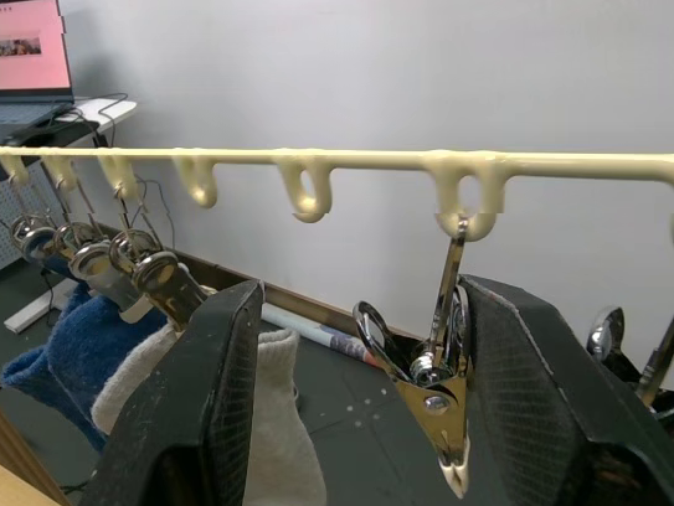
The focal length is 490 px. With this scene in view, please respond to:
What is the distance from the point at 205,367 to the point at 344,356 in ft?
3.793

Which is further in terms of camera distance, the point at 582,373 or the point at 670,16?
the point at 670,16

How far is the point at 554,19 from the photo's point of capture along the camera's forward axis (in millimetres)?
673

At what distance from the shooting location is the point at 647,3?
24.24 inches

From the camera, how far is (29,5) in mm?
1016

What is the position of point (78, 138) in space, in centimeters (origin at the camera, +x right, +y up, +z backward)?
(-51.2, 22.8, -93.9)

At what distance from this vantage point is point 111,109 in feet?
3.450

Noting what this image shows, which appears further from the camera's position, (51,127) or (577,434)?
(51,127)

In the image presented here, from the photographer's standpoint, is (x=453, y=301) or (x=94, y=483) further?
(x=453, y=301)

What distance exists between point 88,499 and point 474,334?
0.073 metres

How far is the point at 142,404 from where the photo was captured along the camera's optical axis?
0.065 metres

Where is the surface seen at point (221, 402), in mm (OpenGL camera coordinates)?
(-16, -20, -66)

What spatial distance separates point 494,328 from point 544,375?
19 millimetres

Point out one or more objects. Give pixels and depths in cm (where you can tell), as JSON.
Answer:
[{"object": "laptop", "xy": [17, 50], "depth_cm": 106.5}, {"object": "free metal clip", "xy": [443, 398]}]

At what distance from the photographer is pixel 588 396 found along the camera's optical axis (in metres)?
0.065

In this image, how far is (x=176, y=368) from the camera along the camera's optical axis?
7.0cm

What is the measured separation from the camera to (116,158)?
0.148m
